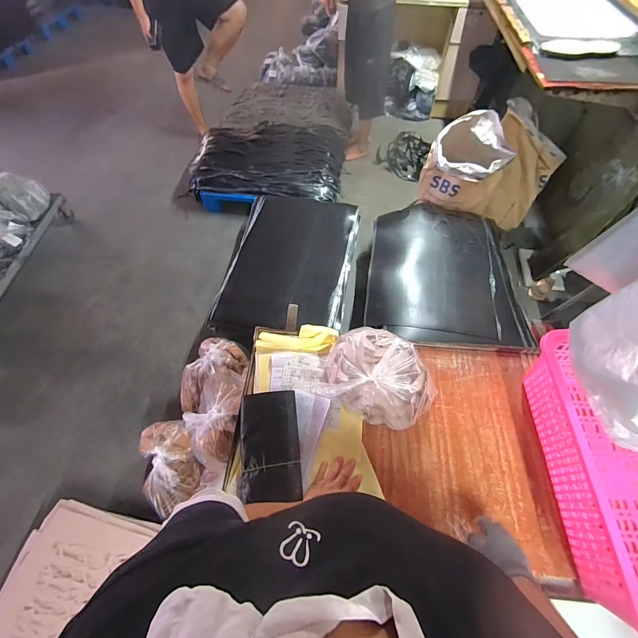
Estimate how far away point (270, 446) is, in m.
0.636
